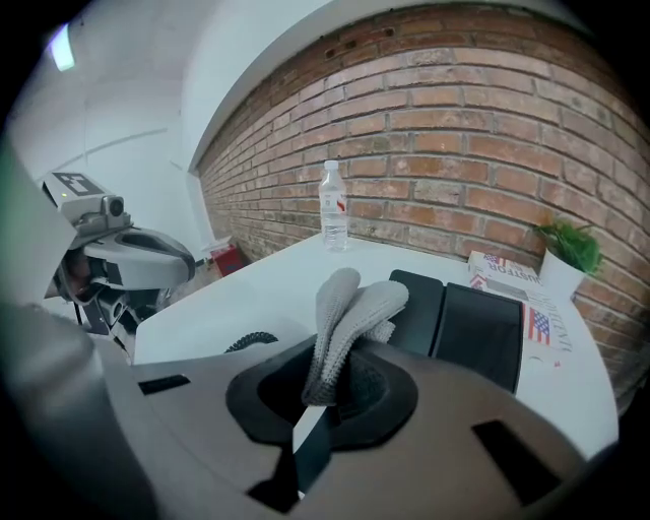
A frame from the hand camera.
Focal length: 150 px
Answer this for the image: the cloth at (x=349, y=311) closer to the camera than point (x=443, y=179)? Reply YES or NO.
YES

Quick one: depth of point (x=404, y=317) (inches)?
approx. 4.2 inches

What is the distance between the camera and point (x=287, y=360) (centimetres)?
approx. 6.6 centimetres

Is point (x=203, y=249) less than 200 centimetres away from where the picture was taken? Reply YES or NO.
YES

